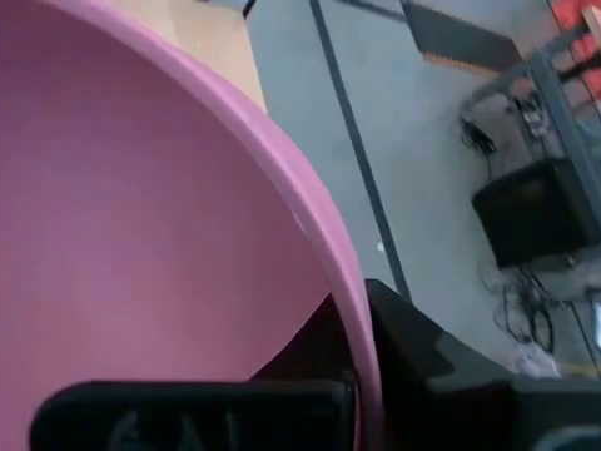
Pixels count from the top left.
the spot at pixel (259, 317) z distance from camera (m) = 0.13
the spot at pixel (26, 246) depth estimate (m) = 0.13
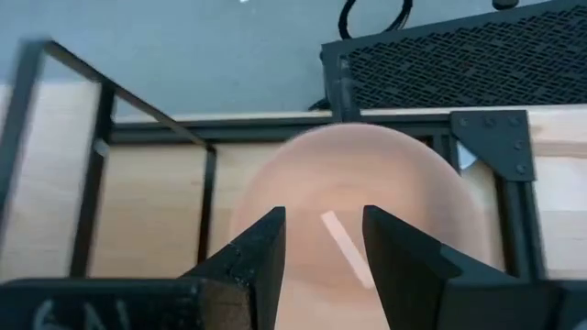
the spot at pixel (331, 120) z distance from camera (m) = 0.27
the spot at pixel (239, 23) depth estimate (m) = 1.16
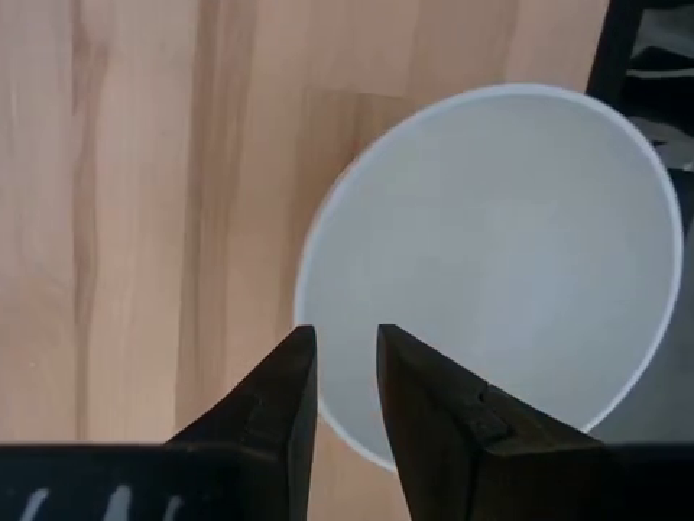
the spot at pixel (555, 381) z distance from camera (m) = 0.23
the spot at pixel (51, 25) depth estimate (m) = 0.17
